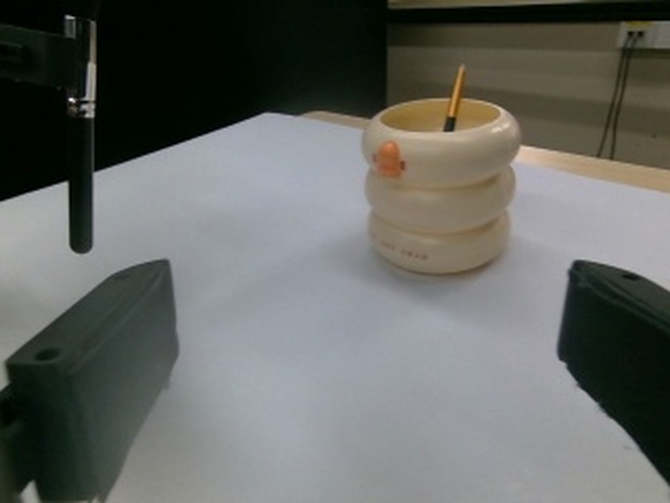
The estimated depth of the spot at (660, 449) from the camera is 7 centimeters.
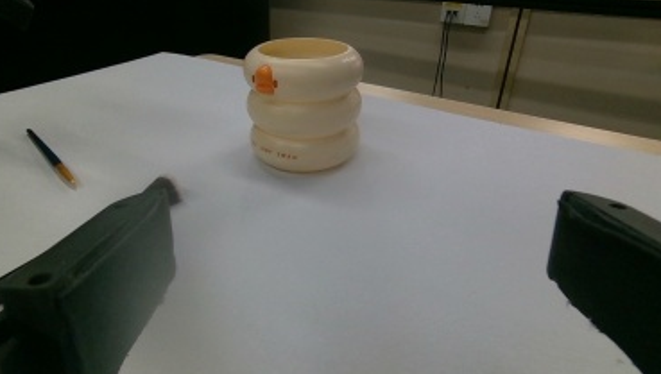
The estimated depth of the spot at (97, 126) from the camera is 42 centimeters.
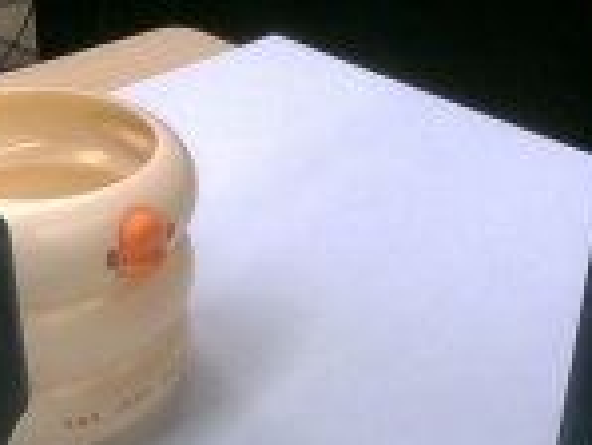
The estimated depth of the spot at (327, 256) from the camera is 41 centimeters.
